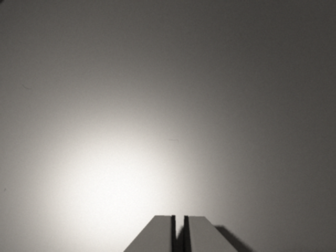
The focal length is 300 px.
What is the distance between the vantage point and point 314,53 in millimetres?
128

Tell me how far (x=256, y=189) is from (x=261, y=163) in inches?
0.41

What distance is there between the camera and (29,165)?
5.14 inches

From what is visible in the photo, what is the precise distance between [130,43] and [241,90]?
5.9 cm

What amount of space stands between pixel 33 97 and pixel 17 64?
23 mm

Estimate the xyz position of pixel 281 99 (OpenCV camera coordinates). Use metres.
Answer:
(0.047, -0.011, 0.123)

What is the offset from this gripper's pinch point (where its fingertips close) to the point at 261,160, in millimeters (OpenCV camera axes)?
(33, -22, 16)

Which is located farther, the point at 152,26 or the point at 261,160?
the point at 152,26

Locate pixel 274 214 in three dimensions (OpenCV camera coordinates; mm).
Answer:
(38, 32, 108)

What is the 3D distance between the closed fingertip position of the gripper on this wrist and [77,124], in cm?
6.7

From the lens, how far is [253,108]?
0.12m

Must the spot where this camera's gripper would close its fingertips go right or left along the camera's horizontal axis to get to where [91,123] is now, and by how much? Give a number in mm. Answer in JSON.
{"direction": "left", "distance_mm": 38}

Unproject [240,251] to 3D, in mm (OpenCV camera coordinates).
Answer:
(26, 44, 105)

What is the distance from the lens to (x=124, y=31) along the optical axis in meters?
0.15

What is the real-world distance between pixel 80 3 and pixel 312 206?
5.81 inches

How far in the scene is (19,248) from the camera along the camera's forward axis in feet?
0.39

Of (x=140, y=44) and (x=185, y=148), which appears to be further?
(x=140, y=44)

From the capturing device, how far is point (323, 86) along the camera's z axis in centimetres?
12.2

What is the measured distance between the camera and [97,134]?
13.1 centimetres

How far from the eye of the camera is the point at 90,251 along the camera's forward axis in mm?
113

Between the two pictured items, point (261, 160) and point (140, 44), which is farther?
point (140, 44)

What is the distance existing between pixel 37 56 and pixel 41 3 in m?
0.04

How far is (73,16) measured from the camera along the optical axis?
15.8cm

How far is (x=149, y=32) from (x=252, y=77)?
0.180ft
